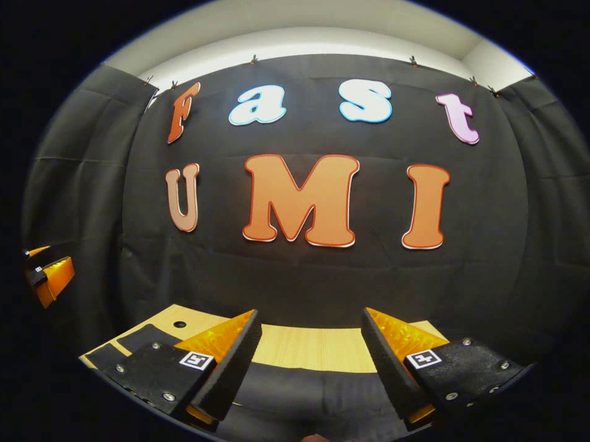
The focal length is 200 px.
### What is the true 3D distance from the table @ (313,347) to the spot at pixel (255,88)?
120.1 centimeters

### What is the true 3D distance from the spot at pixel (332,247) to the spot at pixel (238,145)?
54.9 centimeters

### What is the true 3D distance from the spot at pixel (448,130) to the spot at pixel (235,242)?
97.7 centimeters

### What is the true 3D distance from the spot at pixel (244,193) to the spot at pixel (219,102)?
51.5 centimeters

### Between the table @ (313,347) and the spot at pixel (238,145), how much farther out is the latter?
10.1 centimeters

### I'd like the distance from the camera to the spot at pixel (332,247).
64.5 centimeters

